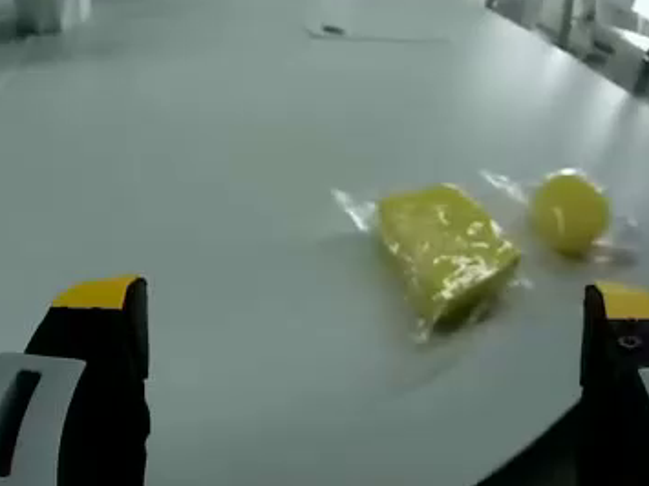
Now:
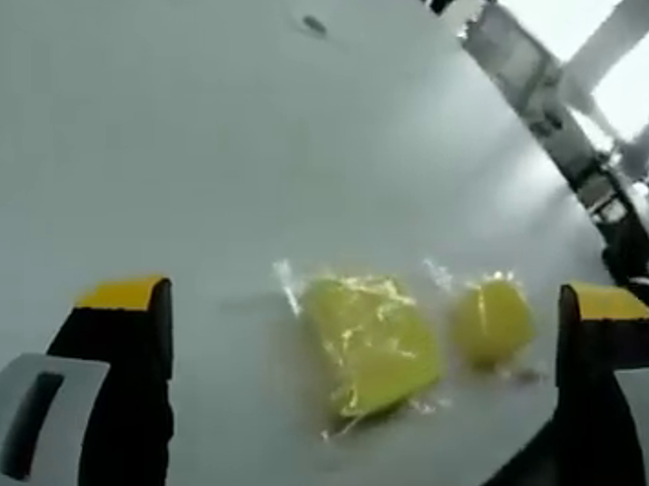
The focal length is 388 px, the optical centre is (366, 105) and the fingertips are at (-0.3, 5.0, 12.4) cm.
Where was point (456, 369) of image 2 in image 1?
[539, 255]
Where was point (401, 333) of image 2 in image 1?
[468, 229]
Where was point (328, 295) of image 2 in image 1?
[389, 210]
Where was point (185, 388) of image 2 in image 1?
[276, 319]
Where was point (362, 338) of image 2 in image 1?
[430, 241]
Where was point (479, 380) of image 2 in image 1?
[570, 267]
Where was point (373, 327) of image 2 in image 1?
[439, 230]
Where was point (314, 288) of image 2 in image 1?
[377, 208]
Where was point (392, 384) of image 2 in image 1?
[470, 276]
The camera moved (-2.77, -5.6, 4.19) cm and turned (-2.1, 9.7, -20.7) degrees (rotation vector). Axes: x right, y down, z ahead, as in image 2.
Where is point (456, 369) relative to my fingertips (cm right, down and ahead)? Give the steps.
In image 1: (539, 255)
Lens distortion: too large to triangulate
Depth by eye ≈ 25.4 cm
Right of the camera ≈ 7.3 cm
Down from the camera ≈ 21.4 cm
Offset = (right, down, depth) - fingertips = (7.3, 21.4, 25.4) - (-0.3, 5.0, 12.4) = (7.6, 16.4, 13.0) cm
Between the fingers? no
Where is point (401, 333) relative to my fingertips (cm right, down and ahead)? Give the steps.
In image 1: (468, 229)
Lens distortion: too large to triangulate
Depth by eye ≈ 20.6 cm
Right of the camera ≈ 2.1 cm
Down from the camera ≈ 13.9 cm
Offset = (right, down, depth) - fingertips = (2.1, 13.9, 20.6) - (-0.3, 5.0, 12.4) = (2.4, 8.9, 8.2) cm
Between the fingers? no
